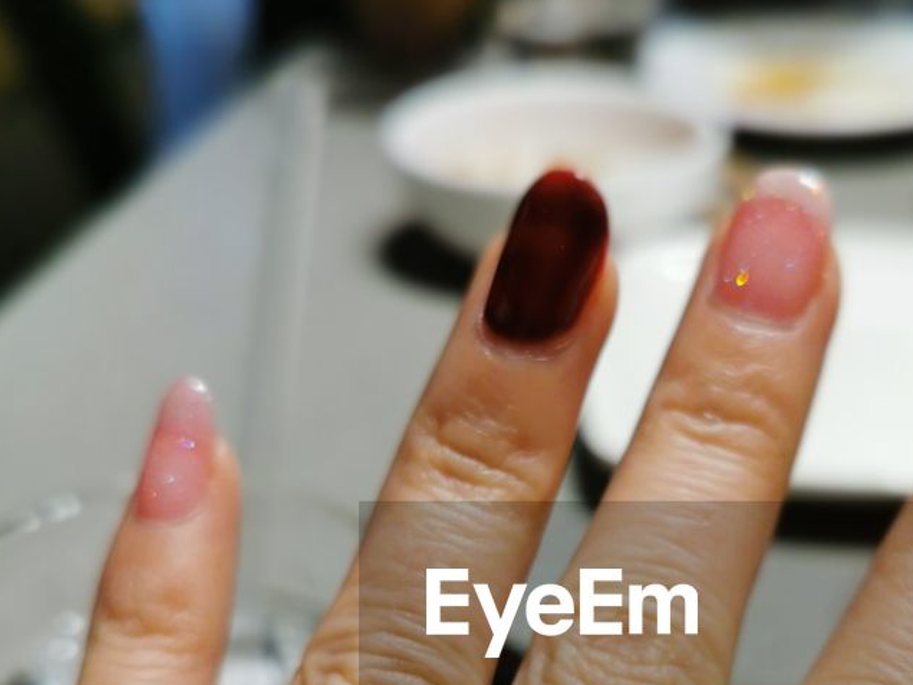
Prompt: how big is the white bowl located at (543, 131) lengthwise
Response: 12.5 cm

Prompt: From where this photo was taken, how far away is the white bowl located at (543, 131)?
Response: 72.1 cm

